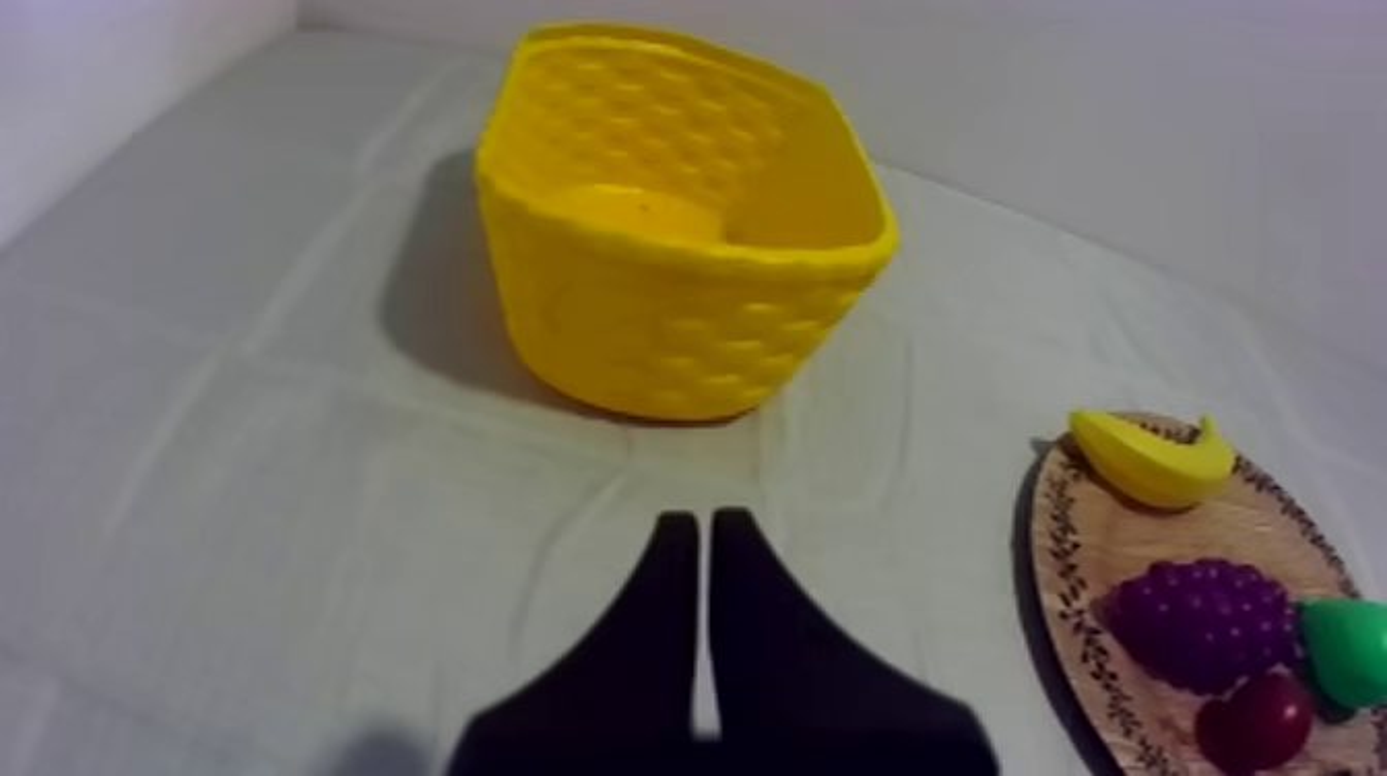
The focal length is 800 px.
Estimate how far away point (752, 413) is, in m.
0.419
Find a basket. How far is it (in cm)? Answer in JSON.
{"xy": [704, 267], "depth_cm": 30.7}
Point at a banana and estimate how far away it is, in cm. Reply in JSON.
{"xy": [1167, 473], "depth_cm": 41.3}
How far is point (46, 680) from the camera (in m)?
0.209
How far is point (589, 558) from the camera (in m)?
0.323
